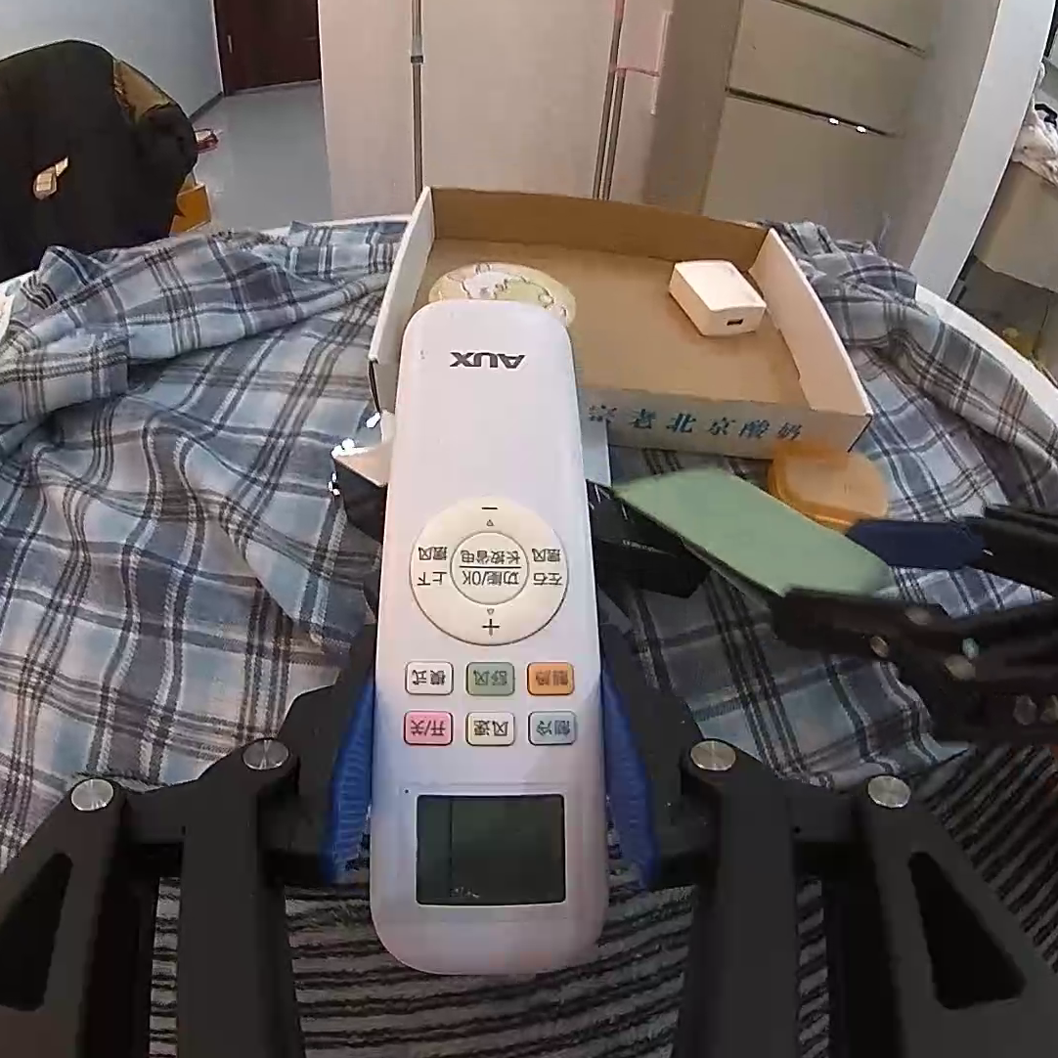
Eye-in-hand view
Please check if the white AUX remote control's width goes beyond 0.06 m. Return JSON.
=> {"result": false}
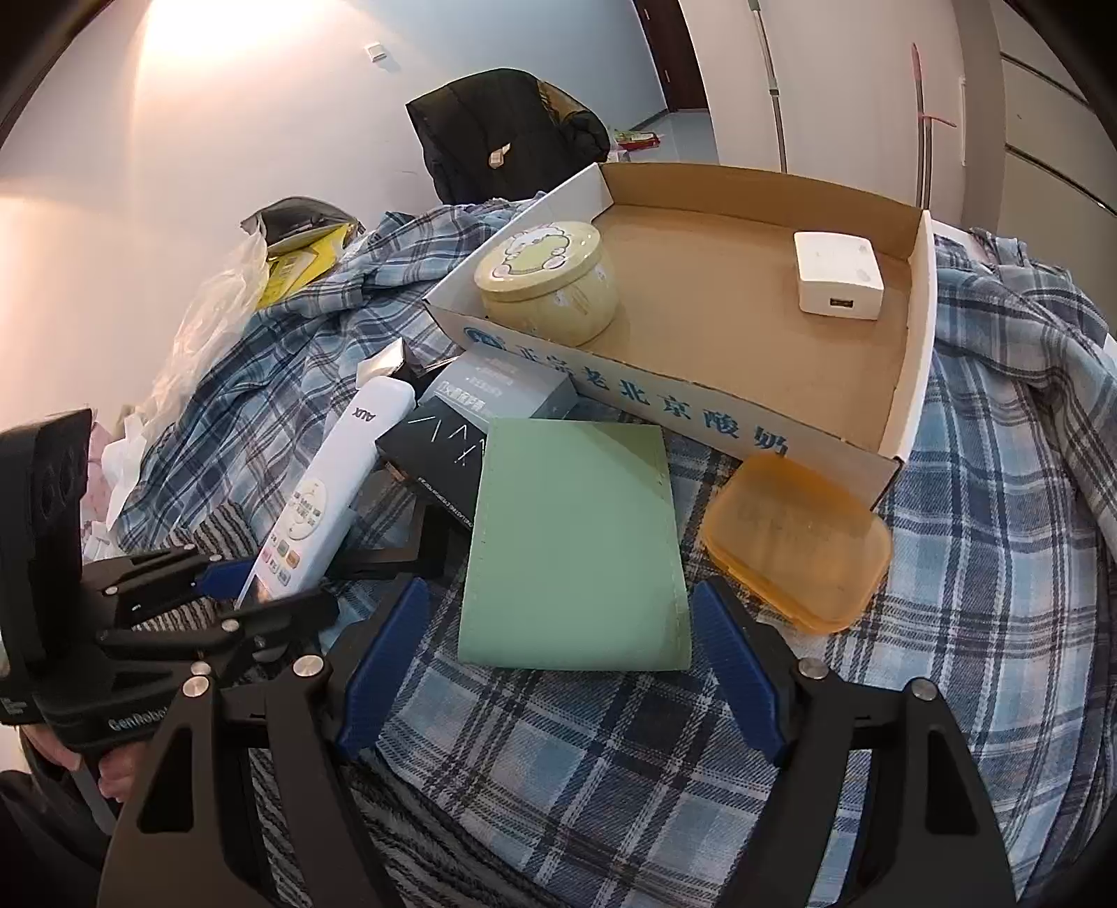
Please check if the green card's width goes beyond 0.2 m. Return JSON.
=> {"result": false}
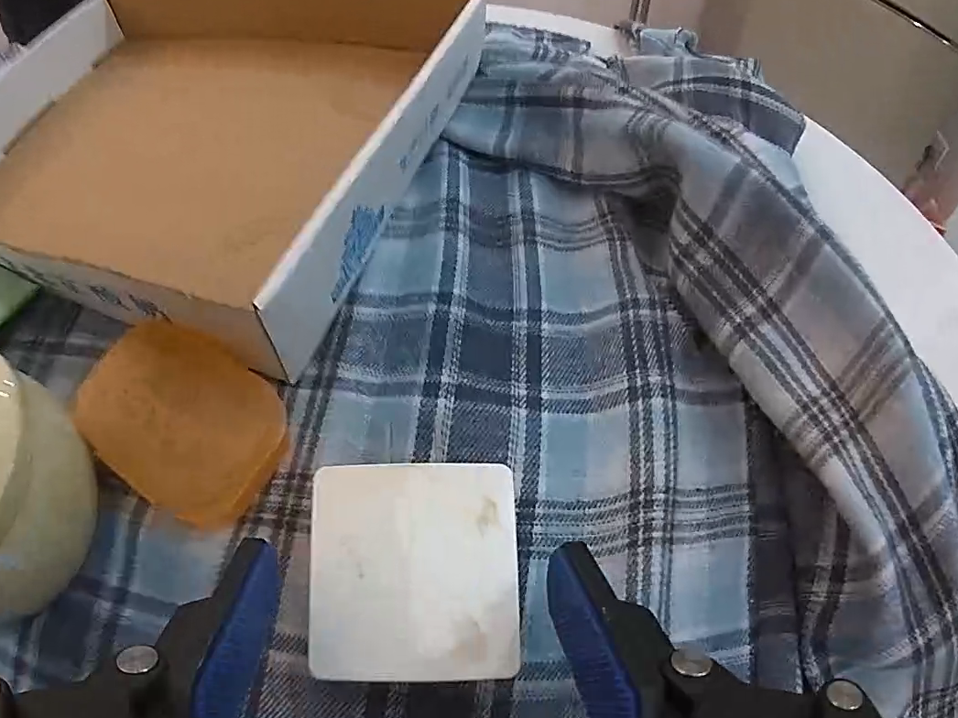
Please check if the white square block's width goes beyond 0.1 m. Return JSON.
=> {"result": false}
